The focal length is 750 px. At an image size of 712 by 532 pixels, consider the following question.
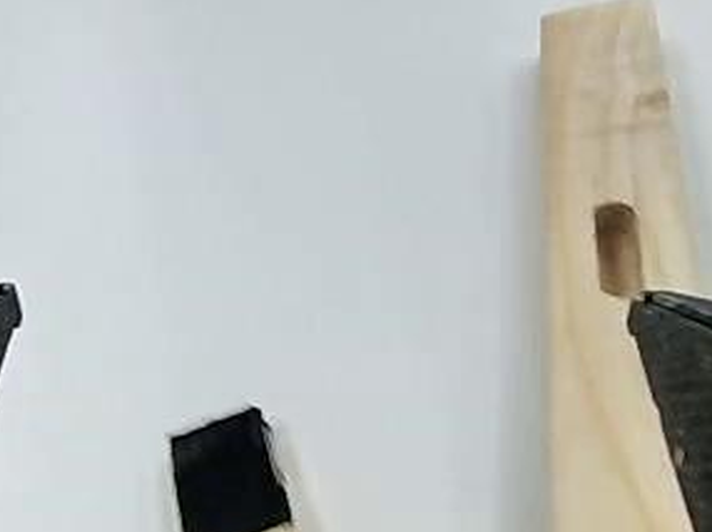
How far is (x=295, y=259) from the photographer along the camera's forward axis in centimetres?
25.1

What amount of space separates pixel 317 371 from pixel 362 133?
104 mm

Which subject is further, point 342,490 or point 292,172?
point 292,172

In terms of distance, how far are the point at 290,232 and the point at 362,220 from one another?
0.083 feet

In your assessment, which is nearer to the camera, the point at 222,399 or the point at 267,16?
the point at 222,399

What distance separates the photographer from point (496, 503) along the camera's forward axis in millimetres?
190

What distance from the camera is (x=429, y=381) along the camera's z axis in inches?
8.47

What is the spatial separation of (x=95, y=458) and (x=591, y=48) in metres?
0.202

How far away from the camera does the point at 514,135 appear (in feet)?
0.880

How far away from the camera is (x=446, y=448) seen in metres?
0.201

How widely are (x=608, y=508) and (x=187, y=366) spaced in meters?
0.130

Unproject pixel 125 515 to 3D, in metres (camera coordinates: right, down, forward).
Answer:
(-0.063, 0.069, 0.204)

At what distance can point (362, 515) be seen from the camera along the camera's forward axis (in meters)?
0.193

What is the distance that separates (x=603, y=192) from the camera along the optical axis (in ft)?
0.694

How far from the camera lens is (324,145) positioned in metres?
0.284

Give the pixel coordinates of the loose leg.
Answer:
(628,381)

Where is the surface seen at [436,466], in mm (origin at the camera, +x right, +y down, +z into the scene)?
(21, 53, 198)

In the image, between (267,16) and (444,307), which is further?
(267,16)
